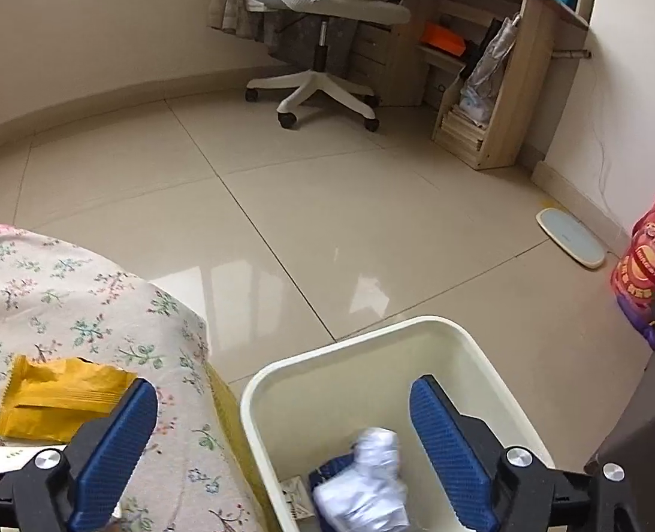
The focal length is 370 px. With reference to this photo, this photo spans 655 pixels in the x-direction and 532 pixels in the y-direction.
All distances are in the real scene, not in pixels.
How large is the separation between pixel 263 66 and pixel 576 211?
4.835 feet

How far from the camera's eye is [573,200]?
3.830 ft

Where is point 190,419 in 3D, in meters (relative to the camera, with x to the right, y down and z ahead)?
(-0.097, 0.111, 0.237)

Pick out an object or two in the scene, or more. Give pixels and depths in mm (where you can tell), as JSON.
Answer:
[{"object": "yellow wrapper", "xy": [58, 396], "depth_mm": 202}, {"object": "white trash bin", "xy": [340, 351], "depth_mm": 303}, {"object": "crumpled pale blue paper wad", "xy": [367, 486]}, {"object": "floral tablecloth", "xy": [52, 280], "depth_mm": 313}]

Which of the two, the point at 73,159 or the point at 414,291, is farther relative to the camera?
the point at 73,159

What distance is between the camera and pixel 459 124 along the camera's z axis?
125.0 centimetres

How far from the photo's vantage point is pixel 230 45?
1.379 meters

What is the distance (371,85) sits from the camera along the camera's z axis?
1.568m

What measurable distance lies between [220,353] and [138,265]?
0.280 meters

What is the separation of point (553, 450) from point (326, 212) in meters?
0.728

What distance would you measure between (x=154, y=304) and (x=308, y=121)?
45.60 inches

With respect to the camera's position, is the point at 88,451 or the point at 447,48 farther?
the point at 447,48

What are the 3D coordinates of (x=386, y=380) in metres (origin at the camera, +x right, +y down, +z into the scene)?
(0.060, 0.111, 0.350)

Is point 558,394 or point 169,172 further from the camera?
point 169,172

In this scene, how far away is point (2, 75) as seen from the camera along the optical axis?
86.3 centimetres

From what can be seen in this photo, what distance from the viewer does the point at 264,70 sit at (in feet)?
5.063

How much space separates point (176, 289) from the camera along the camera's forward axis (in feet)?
2.163

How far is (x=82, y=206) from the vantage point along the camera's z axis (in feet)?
2.623
